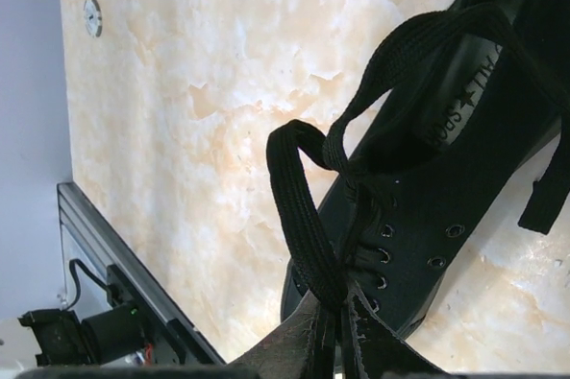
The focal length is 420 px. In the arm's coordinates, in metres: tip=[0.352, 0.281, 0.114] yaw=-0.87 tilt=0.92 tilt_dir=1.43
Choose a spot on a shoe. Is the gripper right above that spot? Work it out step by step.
Shoe: pixel (493, 64)
Going straight down, the gripper lands at: (414, 254)
Offset right in the image ≈ 0.027 m
Offset up in the image ≈ 0.079 m
Image right, in the arm's axes = (cos(yaw), sin(yaw)) = (cos(-0.87), sin(-0.87)) = (0.645, -0.764)
Image up, in the arm's axes = (-sin(yaw), cos(yaw)) = (0.764, 0.645)
Move = offset right × image right + offset up × image up = 0.027 × (0.645, -0.764) + 0.079 × (0.764, 0.645) = (0.078, 0.030) m
Goal = tip + move = (0.352, 0.281) + (0.078, 0.030) = (0.430, 0.311) m
Distance to move = √(0.078² + 0.030²) = 0.084 m
Lined up (within 0.02 m)? 0.084 ≥ 0.02, so no
